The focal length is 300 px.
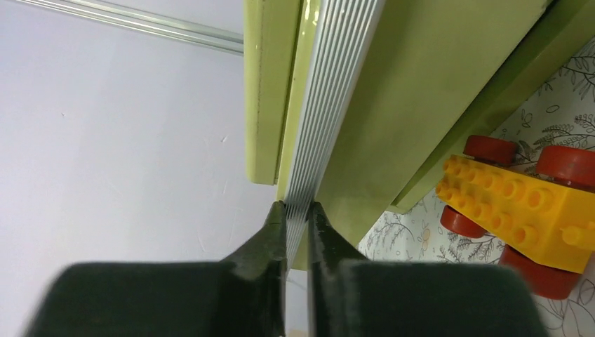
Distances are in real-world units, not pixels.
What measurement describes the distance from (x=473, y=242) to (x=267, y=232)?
6.53 inches

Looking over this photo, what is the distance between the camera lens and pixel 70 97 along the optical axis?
0.575m

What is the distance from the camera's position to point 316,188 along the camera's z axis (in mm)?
122

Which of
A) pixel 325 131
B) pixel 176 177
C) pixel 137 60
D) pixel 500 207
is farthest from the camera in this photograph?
pixel 137 60

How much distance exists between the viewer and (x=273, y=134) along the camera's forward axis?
25.5cm

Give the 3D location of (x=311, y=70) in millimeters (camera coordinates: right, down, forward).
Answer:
(3, -26, 79)

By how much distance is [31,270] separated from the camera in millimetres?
506

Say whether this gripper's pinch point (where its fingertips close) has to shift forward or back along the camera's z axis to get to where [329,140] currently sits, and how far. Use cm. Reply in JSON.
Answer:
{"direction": "back", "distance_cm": 4.8}

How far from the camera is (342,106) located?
0.296 feet

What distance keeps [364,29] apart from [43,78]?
2.414 feet

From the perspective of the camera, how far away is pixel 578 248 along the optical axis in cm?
11.5

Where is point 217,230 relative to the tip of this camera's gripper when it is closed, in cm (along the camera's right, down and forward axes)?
(-14.7, 8.6, 38.9)

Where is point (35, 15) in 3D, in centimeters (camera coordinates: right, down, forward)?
(-53.5, -31.5, 60.8)

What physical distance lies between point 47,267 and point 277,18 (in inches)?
23.34

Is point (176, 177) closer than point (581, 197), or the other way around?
point (581, 197)

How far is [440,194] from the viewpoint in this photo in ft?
0.662

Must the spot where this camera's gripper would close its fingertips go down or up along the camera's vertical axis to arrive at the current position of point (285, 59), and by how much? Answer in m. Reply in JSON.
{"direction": "up", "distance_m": 0.090}

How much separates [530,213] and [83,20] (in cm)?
79.5

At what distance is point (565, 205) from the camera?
11.3 centimetres

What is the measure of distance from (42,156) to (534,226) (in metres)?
0.710

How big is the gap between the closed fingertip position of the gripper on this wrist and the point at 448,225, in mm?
109

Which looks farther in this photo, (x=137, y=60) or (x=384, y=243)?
(x=137, y=60)

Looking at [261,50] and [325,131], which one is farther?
[261,50]

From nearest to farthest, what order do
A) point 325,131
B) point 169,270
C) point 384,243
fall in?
1. point 169,270
2. point 325,131
3. point 384,243

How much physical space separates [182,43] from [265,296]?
25.99 inches

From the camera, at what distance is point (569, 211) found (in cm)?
11.3

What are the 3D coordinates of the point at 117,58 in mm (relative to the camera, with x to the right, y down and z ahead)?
(-364, -225, 597)
